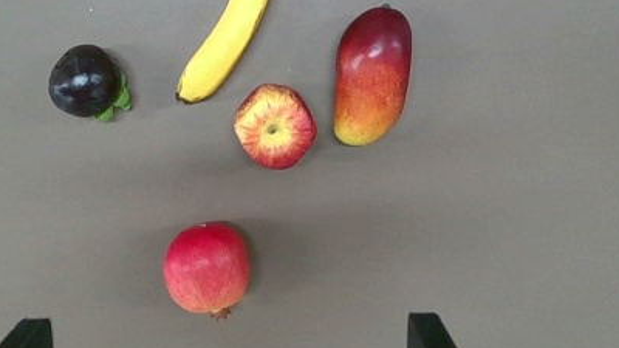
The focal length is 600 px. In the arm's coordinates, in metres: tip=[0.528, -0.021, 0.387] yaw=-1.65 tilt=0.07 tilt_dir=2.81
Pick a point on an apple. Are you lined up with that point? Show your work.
Apple: pixel (273, 119)
Where the gripper would land: (267, 114)
Error right in the image ≈ 0.004 m
Error up in the image ≈ -0.004 m
Image right, in the arm's axes = (cos(yaw), sin(yaw)) = (cos(-1.65), sin(-1.65)) = (-0.079, -0.997)
Image up, in the arm's axes = (-sin(yaw), cos(yaw)) = (0.997, -0.079)
Move = error right × image right + error up × image up = 0.004 × (-0.079, -0.997) + (-0.004) × (0.997, -0.079) = (-0.004, -0.004) m
Goal = tip + move = (0.528, -0.021) + (-0.004, -0.004) = (0.524, -0.025) m
Length of the move = √((-0.004)² + (-0.004)²) = 0.006 m
Lined up (within 0.02 m)? 0.006 < 0.02, so yes
